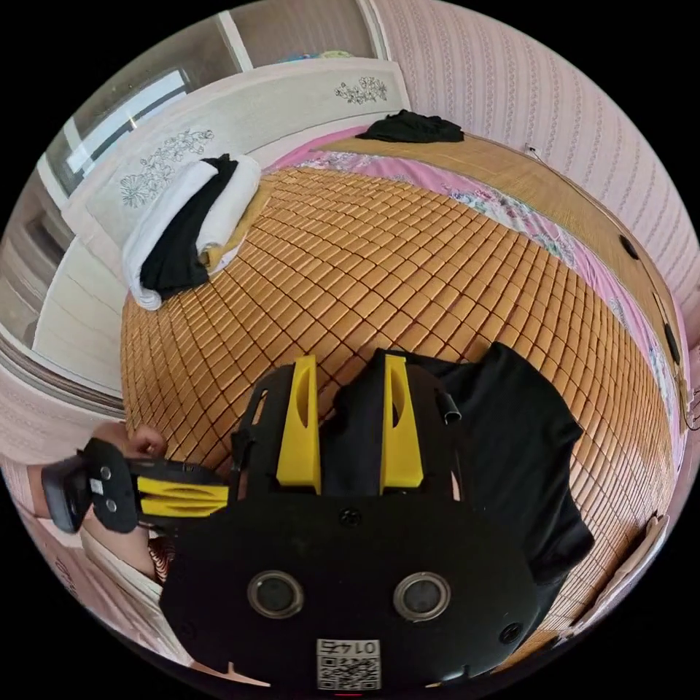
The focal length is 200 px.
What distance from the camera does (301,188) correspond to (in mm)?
465

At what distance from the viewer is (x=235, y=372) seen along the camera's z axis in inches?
10.31

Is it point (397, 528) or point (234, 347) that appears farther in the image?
point (234, 347)

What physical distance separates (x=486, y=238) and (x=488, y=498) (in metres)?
0.411

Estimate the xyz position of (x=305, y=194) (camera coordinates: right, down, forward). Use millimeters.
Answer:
(-127, -433, 442)

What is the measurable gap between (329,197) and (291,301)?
326mm

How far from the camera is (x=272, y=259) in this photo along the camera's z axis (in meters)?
0.343

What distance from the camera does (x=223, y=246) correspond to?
34.0 centimetres

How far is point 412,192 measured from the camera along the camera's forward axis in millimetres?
375

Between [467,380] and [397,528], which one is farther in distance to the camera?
[467,380]

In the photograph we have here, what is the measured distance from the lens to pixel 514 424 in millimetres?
180

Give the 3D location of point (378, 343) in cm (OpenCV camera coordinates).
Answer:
(3.2, -1.4, 24.6)

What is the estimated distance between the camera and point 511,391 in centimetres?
19.2

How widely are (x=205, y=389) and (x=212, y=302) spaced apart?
173 millimetres

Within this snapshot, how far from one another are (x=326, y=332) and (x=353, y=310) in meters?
0.048

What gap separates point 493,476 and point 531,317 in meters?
0.222

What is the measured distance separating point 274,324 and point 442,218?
371 mm

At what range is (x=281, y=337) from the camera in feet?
0.887

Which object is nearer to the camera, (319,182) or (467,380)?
(467,380)

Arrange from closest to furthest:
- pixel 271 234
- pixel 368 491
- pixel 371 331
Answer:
pixel 368 491 → pixel 371 331 → pixel 271 234

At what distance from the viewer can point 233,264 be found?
1.196 ft

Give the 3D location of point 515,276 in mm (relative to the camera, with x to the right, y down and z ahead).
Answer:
(267, -129, 256)

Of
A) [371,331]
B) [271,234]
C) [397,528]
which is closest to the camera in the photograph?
[397,528]
